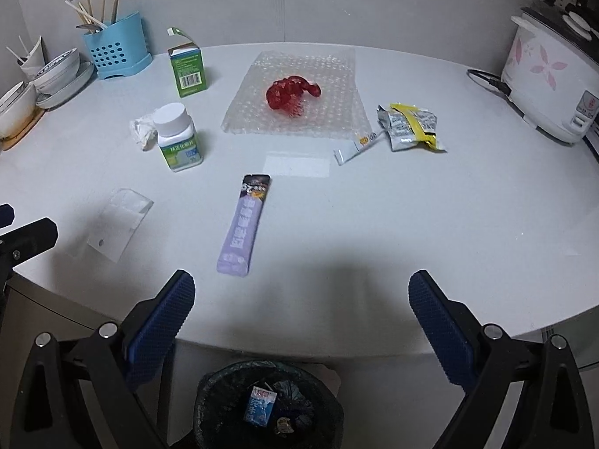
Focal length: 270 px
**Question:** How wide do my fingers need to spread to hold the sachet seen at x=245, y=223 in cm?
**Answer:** 2.6 cm

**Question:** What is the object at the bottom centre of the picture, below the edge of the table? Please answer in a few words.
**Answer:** A lined rubbish bin

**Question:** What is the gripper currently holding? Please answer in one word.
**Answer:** Nothing

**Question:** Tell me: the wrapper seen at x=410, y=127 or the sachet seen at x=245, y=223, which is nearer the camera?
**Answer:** the sachet

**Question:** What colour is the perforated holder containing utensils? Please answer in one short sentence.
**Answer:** The perforated holder is blue.

